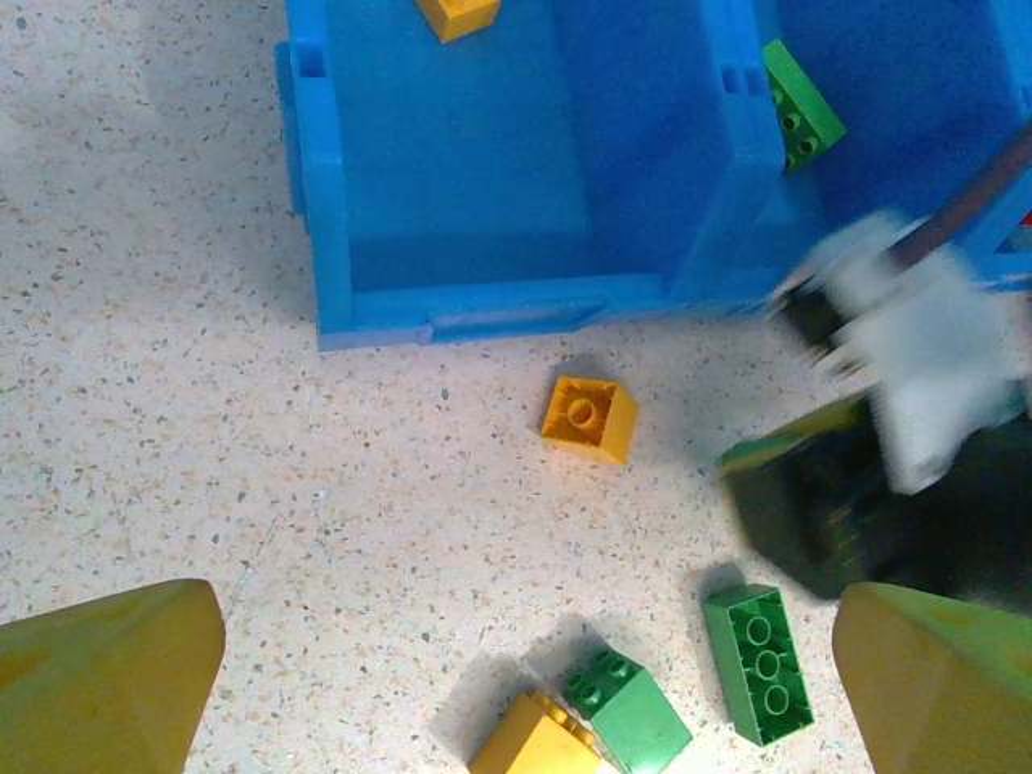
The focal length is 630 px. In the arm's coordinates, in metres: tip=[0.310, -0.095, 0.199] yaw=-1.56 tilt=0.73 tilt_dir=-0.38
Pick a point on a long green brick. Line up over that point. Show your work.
Long green brick: at (757, 661)
Spot straight below the gripper: (384, 547)
Error right in the image ≈ 0.169 m
Error up in the image ≈ -0.054 m
Image right, in the arm's axes = (cos(yaw), sin(yaw)) = (cos(-1.56), sin(-1.56)) = (0.011, -1.000)
Image up, in the arm's axes = (-sin(yaw), cos(yaw)) = (1.000, 0.011)
Move = error right * image right + error up * image up = 0.169 * (0.011, -1.000) + (-0.054) * (1.000, 0.011) = (-0.052, -0.170) m
Goal = tip + move = (0.310, -0.095) + (-0.052, -0.170) = (0.258, -0.265) m
Distance to move = sqrt((-0.052)^2 + (-0.170)^2) = 0.178 m
Lined up already (within 0.02 m)? 0.178 >= 0.02, so no
